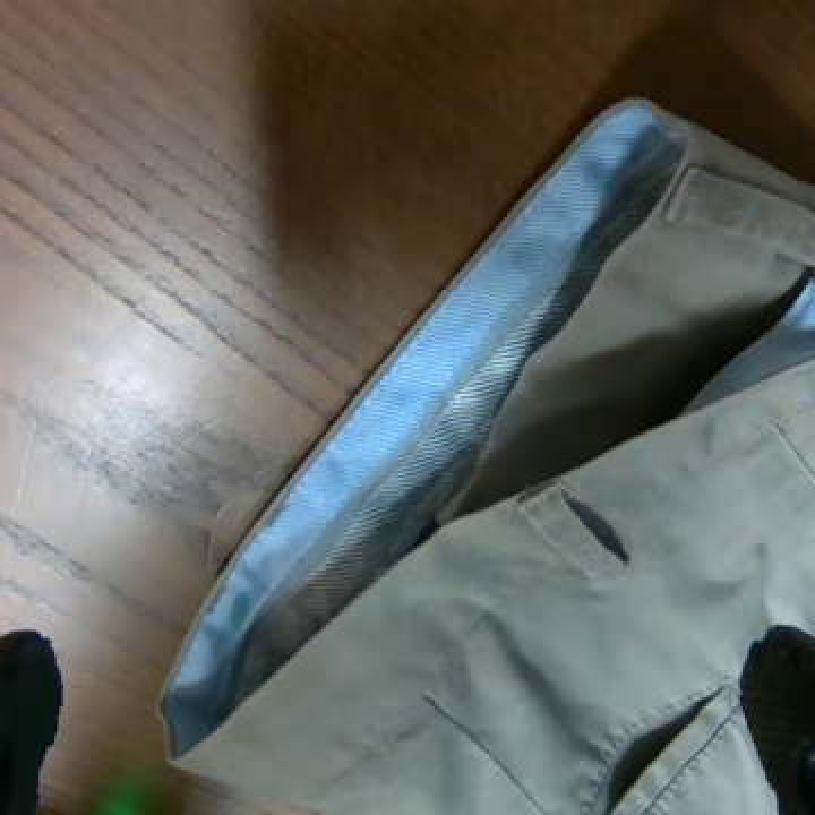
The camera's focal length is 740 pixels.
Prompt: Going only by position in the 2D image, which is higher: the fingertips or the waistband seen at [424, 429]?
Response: The waistband seen at [424, 429]

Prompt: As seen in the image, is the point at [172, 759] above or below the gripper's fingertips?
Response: Below

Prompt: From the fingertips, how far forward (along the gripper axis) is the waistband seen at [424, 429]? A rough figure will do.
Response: About 9 centimetres

